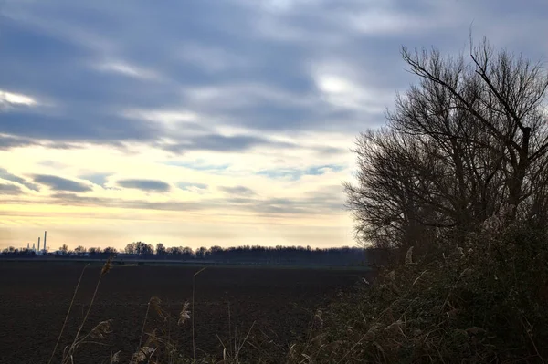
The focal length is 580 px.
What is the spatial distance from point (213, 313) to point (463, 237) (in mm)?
21983

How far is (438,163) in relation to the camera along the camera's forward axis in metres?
26.4

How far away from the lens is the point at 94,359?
17359mm

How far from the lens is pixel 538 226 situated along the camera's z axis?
24.4 feet

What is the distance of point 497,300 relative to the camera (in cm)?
639

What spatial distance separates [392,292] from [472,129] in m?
19.0

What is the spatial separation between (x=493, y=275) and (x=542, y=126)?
69.0 ft

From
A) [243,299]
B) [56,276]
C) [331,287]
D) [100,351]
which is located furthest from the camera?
[56,276]

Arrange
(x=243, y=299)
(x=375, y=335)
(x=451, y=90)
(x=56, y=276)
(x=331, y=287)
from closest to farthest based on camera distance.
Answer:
(x=375, y=335) → (x=451, y=90) → (x=243, y=299) → (x=331, y=287) → (x=56, y=276)

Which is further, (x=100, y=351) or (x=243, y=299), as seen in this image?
(x=243, y=299)

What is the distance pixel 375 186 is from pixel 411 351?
25047 millimetres

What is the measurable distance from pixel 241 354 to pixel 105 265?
2.90 m

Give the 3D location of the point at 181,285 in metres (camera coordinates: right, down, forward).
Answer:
(-8.74, 9.72, 54.44)

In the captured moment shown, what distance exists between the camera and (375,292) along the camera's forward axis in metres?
8.45

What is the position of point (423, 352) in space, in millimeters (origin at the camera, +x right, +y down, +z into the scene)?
(1528, 1747, 5910)

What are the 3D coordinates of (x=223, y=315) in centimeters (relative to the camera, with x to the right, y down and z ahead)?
(-254, 668, 2894)

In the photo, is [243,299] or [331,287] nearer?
[243,299]

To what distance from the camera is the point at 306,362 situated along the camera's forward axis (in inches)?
247

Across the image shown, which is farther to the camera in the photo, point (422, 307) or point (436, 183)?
point (436, 183)

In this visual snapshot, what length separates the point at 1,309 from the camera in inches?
1216

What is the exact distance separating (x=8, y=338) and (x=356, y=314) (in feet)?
58.1

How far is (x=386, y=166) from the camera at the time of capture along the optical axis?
28641 millimetres

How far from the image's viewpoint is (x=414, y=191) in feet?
88.4
